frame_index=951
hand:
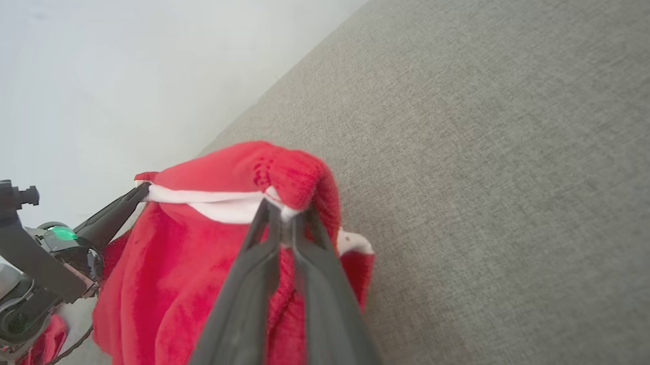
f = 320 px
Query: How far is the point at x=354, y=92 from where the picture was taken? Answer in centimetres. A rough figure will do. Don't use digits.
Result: twenty centimetres
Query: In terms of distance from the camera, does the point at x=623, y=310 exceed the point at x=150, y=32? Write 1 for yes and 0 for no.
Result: 0
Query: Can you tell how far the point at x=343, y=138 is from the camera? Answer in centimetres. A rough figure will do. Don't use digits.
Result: eighteen centimetres
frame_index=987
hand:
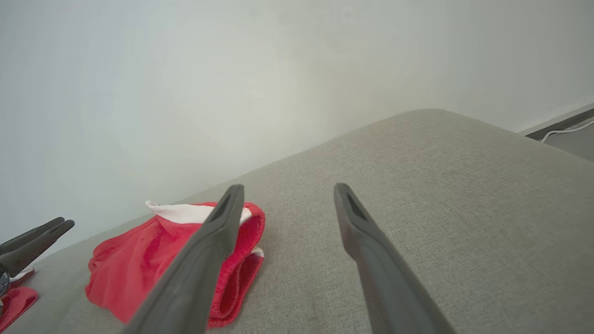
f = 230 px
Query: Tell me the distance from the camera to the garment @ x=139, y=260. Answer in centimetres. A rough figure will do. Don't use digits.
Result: twenty-four centimetres
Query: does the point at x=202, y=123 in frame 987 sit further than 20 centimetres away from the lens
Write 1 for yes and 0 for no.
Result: 1
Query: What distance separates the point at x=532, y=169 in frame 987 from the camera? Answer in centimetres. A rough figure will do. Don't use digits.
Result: twenty-two centimetres
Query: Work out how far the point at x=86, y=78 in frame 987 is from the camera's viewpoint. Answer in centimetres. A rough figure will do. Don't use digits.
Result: forty-seven centimetres
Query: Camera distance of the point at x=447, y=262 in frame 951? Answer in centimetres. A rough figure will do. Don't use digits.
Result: twelve centimetres
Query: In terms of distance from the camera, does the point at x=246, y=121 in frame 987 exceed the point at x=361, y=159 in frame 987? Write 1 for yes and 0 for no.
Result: 1
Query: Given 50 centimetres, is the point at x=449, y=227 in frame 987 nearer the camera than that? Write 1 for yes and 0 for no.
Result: 1
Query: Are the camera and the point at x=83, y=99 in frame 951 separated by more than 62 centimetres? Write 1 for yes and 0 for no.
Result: 0
